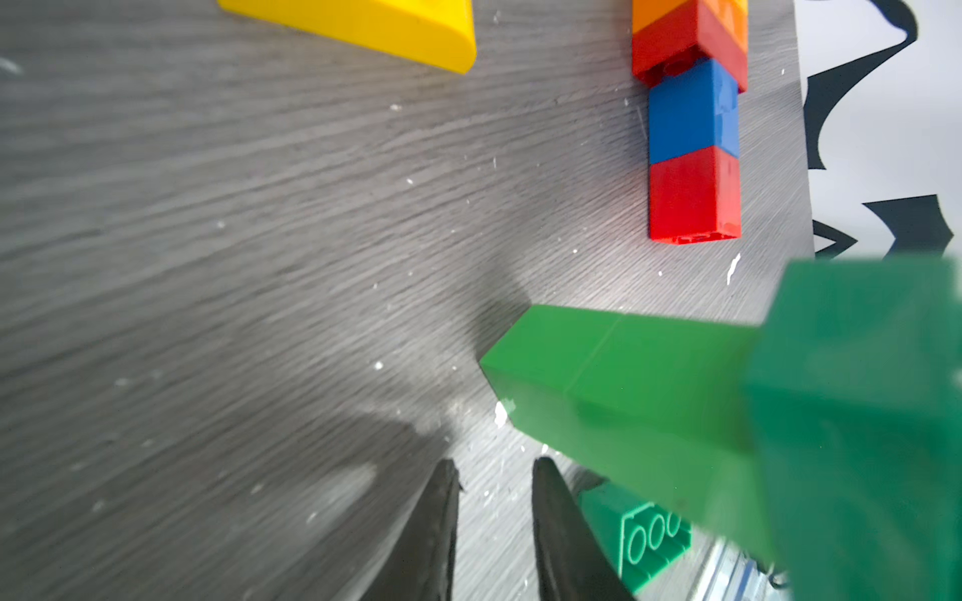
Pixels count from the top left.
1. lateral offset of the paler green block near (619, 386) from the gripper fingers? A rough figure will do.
Right: 29 millimeters.
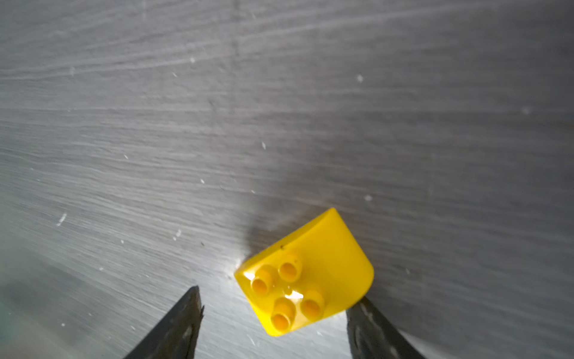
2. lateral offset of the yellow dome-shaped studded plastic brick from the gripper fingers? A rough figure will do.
Right: 11 millimeters.
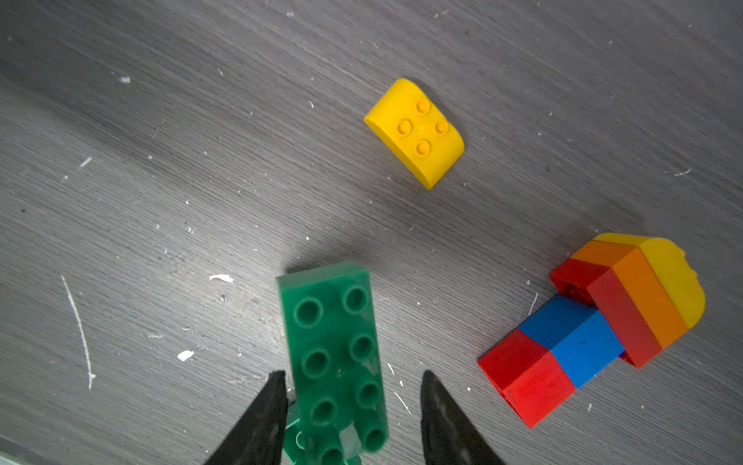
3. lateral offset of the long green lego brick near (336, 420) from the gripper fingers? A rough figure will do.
Left: 9 millimeters.
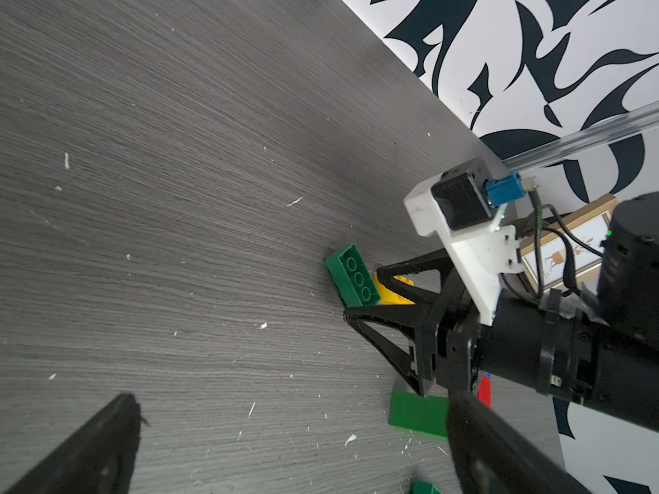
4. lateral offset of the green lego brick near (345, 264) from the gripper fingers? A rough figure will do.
Right: 56 millimeters.
